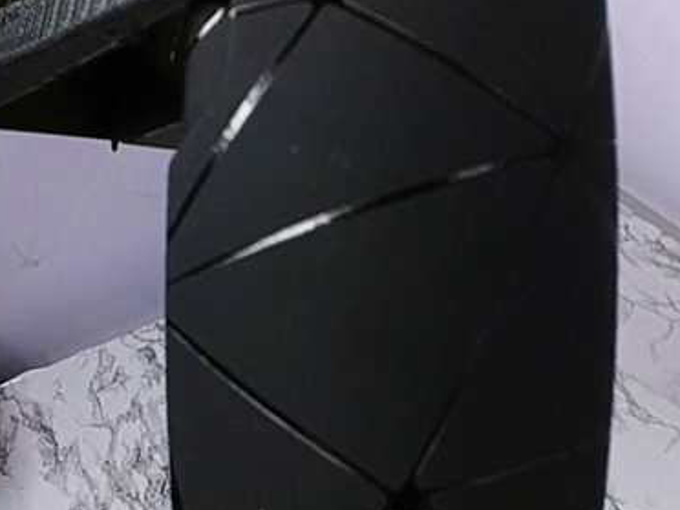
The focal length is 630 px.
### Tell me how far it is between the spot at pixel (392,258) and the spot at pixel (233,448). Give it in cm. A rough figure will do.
About 3 centimetres.

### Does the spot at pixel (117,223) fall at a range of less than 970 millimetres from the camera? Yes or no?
yes

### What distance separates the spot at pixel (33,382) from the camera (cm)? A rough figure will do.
Maybe 56 centimetres.

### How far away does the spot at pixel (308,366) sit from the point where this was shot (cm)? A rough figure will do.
Estimated at 7 centimetres.

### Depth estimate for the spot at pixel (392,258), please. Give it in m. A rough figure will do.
It's about 0.06 metres away.

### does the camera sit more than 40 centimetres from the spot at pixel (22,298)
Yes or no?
yes

